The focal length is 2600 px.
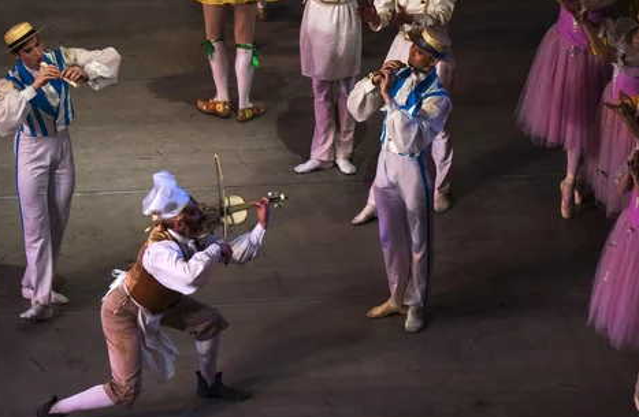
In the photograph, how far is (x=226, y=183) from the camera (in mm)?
13928

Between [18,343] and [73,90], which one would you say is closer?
[18,343]

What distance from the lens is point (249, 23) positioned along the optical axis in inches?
580

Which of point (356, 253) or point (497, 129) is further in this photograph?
point (497, 129)

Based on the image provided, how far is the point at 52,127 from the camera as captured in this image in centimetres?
1113

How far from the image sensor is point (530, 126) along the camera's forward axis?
13.5m

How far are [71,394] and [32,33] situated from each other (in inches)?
60.0

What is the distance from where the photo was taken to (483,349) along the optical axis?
11473 mm

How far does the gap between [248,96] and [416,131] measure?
4.49m

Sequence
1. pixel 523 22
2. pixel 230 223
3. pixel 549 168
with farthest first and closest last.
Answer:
1. pixel 523 22
2. pixel 549 168
3. pixel 230 223

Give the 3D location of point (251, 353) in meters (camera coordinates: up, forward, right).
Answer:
(-0.64, 11.43, -0.30)

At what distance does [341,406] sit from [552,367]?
103cm

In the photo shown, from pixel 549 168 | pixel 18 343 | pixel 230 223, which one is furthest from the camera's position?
pixel 549 168

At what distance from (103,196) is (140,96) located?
7.20 feet

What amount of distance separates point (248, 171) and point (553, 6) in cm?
483

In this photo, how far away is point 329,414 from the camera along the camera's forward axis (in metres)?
10.7

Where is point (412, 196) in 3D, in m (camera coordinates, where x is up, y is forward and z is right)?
(0.05, 11.09, 0.40)

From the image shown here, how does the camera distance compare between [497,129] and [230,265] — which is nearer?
[230,265]

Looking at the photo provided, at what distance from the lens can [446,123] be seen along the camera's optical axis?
13.3m

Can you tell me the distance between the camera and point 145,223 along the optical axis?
1326 cm

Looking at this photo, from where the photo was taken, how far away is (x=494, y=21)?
708 inches

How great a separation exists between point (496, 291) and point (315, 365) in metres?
1.35

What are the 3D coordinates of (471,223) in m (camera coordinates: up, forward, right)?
(-0.08, 13.38, 0.78)
